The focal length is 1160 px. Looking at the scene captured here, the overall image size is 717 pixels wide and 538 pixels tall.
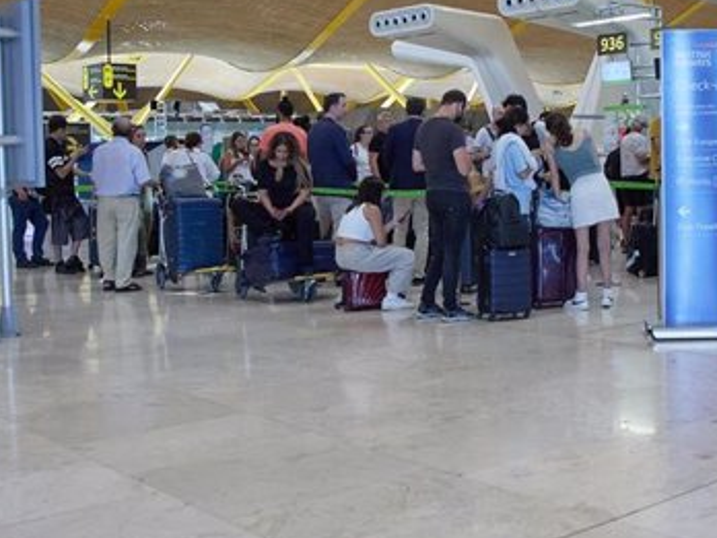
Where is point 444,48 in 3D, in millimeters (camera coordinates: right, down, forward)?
(1405, -3641, 19000)

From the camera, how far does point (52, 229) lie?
46.5ft

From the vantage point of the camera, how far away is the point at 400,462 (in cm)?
435

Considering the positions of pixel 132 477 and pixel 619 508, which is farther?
pixel 132 477

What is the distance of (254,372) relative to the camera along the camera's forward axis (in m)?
6.50

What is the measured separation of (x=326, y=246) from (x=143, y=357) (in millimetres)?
3185

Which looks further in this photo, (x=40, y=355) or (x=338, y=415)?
(x=40, y=355)

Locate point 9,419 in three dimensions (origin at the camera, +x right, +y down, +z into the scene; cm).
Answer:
(-156, 67, 549)

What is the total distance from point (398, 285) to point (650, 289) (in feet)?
8.41

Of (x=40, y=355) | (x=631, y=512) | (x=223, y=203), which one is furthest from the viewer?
(x=223, y=203)

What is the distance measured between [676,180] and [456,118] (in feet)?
7.19

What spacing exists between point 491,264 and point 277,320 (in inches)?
66.0

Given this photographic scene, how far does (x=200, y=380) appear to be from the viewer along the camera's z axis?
631 cm

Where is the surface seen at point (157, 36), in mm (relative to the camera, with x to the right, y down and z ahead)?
(-7699, -9005, 45639)

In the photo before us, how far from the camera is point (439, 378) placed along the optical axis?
19.9 ft

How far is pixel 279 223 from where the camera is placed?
9.95 meters

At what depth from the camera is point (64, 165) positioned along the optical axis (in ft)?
43.0

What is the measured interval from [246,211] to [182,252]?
1071 mm

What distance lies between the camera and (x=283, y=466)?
4.40m

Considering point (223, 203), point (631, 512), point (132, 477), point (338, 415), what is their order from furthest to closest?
point (223, 203) > point (338, 415) > point (132, 477) > point (631, 512)

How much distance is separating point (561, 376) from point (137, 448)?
7.42 feet

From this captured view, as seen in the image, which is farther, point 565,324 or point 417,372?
point 565,324

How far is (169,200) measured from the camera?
426 inches
